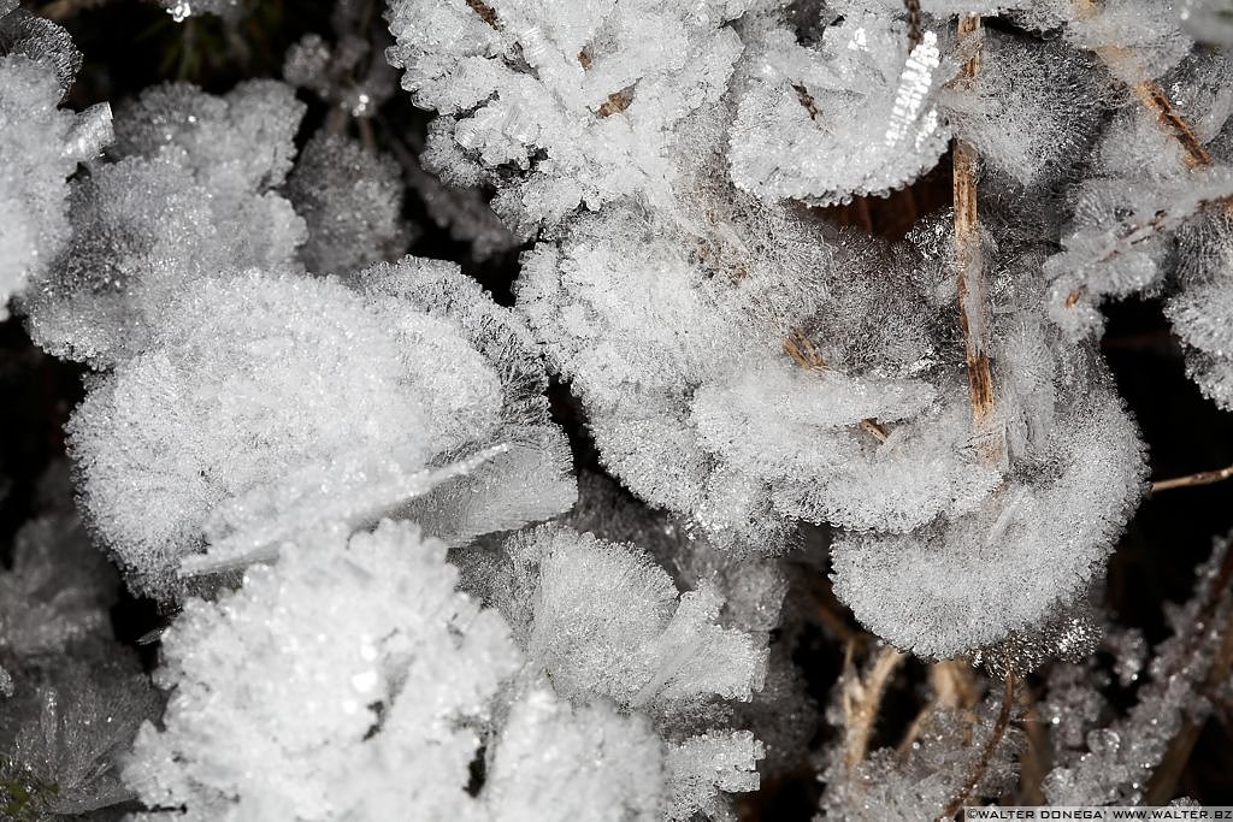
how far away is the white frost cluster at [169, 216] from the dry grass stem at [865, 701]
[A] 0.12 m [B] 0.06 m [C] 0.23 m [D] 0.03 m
B
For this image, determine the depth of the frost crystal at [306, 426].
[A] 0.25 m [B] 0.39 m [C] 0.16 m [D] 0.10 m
D
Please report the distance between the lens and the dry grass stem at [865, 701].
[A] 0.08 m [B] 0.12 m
B
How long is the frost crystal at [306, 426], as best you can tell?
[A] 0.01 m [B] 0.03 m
B
